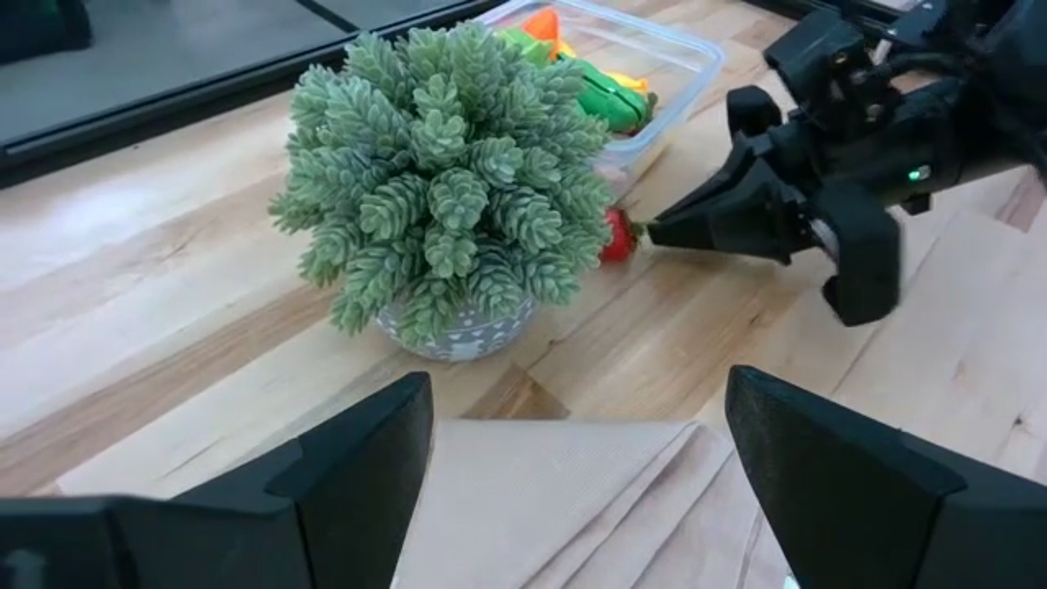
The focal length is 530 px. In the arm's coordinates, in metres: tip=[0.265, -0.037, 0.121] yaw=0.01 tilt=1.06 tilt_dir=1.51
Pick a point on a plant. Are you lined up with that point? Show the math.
Plant: pixel (445, 193)
Going straight down, the gripper lands at: (520, 550)
Error right in the picture ~ -0.036 m
Error up in the picture ~ 0.087 m
Picture right, in the arm's axes = (cos(yaw), sin(yaw)) = (cos(0.01), sin(0.01)) = (1.000, 0.010)
Picture up, in the arm's axes = (-sin(yaw), cos(yaw)) = (-0.010, 1.000)
Move = error right * picture right + error up * picture up = -0.036 * (1.000, 0.010) + 0.087 * (-0.010, 1.000) = (-0.037, 0.087) m
Target = tip + move = (0.265, -0.037) + (-0.037, 0.087) = (0.228, 0.050) m
Distance to move = sqrt((-0.037)**2 + 0.087**2) = 0.095 m
Lined up (within 0.02 m)? 0.095 >= 0.02, so no
